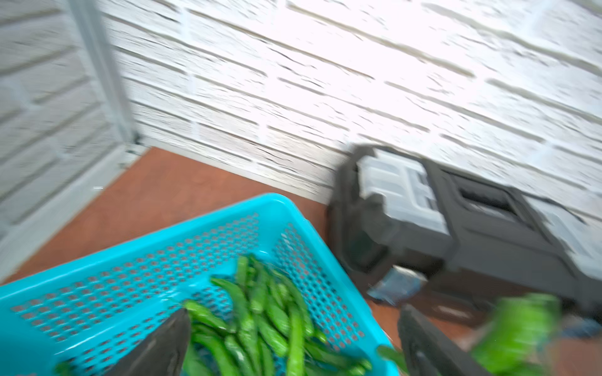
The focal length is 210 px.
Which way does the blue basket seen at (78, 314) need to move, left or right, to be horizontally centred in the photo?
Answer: right
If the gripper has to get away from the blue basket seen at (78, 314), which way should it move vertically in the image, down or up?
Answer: up
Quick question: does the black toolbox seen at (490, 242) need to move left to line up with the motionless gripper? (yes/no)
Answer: yes
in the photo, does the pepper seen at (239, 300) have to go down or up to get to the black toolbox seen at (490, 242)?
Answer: up
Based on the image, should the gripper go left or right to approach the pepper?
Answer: left
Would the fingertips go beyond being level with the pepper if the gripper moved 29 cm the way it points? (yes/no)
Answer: yes
